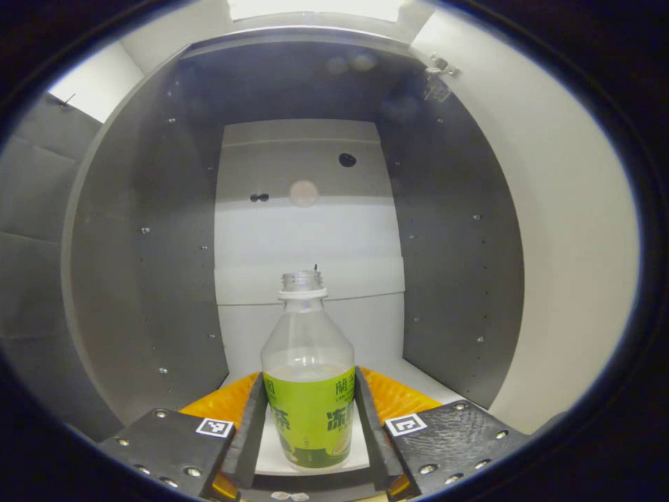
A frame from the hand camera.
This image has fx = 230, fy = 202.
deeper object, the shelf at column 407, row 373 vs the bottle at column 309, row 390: the shelf
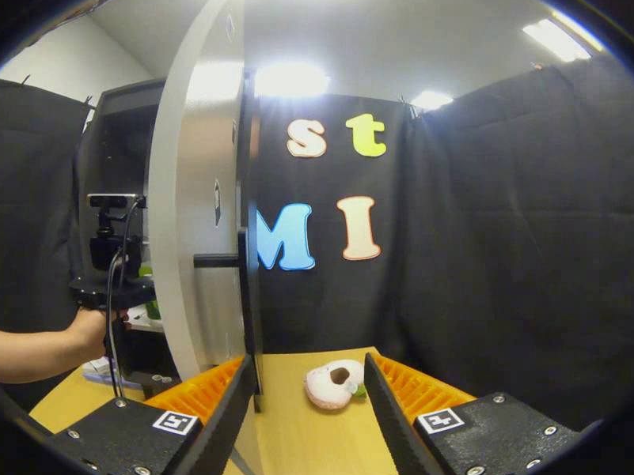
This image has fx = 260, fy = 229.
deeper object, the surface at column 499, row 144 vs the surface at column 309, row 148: the surface at column 309, row 148
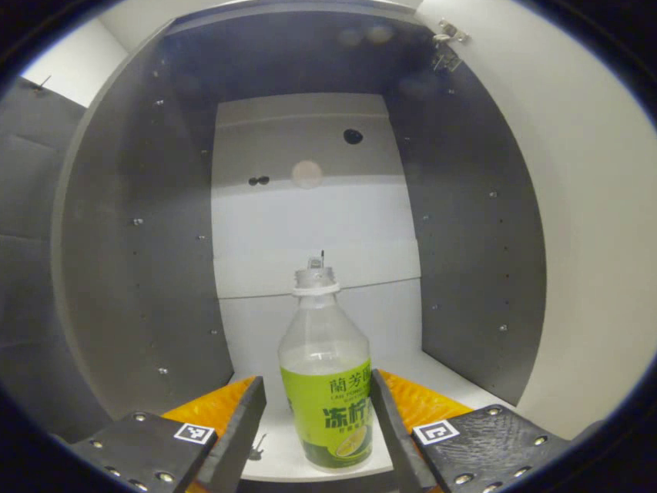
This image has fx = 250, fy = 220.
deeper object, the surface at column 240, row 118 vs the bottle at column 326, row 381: the surface at column 240, row 118
